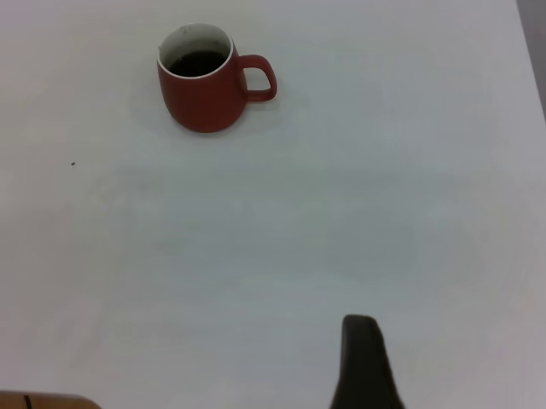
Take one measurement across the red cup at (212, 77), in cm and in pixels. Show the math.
Real size ≈ 11.5 cm
Opposite edges: (180, 27), (238, 117)
Size in pixels = √((238 - 180)² + (117 - 27)²) = 107 px
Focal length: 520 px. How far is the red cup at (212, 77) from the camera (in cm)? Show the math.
Distance = focal length × real size / size in pixels = 520 × 11.5 / 107 = 55.9 cm
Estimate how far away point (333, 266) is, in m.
0.51
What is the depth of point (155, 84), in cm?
63.7
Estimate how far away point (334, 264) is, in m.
0.52
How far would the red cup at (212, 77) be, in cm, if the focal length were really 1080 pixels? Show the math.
Distance = focal length × real size / size in pixels = 1080 × 11.5 / 107 = 116.1 cm
